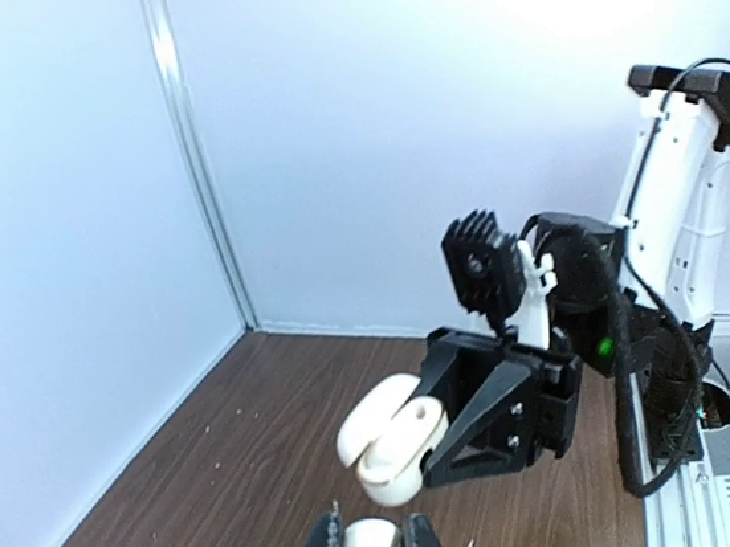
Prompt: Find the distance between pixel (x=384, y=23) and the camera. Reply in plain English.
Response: 23.3 inches, roughly.

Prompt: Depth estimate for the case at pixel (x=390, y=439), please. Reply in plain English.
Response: I'd estimate 7.1 inches.

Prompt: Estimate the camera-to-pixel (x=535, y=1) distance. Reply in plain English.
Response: 19.9 inches from the camera.

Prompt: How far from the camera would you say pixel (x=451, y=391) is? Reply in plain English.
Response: Maybe 9.6 inches.

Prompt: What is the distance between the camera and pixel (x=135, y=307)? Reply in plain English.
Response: Depth: 26.5 inches.

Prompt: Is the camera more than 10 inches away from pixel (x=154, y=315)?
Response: yep

